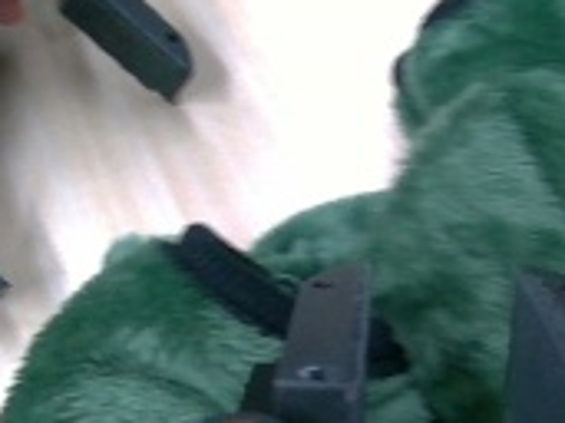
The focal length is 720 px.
From the lens, the spot at (444, 71) is about 6.6 inches away.
Of the spot at (457, 64) and the spot at (256, 114), the one with the larger depth is the spot at (256, 114).
By my estimate, the spot at (199, 84) is 9.5 inches from the camera.
Along the camera's viewing axis, the spot at (272, 57) is 9.4 inches out.
The Euclidean distance from the spot at (378, 54) to the spot at (457, 64) measures 2.5 inches.
By my estimate, the spot at (11, 173) is 9.3 inches from the camera.
